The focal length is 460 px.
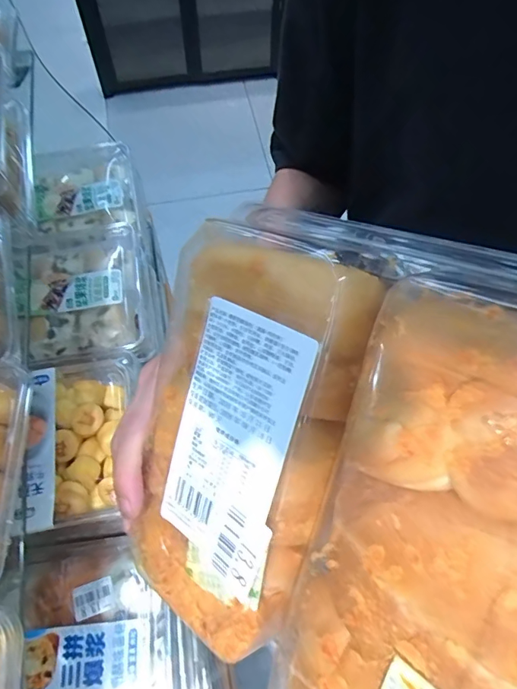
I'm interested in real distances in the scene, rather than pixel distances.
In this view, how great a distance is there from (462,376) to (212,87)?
209.0cm

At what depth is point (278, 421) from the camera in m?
0.176

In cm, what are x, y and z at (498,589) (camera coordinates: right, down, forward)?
(6.9, 7.1, 13.4)

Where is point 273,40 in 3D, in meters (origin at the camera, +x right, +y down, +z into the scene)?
(0.065, -1.322, 2.009)

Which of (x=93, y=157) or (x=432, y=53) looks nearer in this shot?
(x=432, y=53)

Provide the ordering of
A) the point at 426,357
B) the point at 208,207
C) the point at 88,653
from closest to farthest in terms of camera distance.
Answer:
the point at 426,357
the point at 88,653
the point at 208,207

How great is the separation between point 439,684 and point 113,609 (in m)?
0.402

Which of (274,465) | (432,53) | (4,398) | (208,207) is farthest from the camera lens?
(208,207)

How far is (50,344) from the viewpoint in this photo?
23.49 inches

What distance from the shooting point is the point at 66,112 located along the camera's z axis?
2.503ft

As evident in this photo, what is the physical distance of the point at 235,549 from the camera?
19.5 centimetres

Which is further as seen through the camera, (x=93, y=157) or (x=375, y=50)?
(x=93, y=157)

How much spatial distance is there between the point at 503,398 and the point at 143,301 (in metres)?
0.558

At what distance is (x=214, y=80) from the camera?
188.9 centimetres

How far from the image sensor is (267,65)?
201.2 centimetres

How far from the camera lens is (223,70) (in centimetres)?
189.9

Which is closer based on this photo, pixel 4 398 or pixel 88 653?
pixel 4 398

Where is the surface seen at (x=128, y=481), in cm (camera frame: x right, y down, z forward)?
(-6.3, 6.6, 22.2)

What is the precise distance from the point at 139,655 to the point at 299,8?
0.542 metres

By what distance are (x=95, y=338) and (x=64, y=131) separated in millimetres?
400

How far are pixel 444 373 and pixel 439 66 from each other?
0.142 m

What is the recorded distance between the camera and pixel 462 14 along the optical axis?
0.182 meters

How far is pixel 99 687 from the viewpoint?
1.396 feet
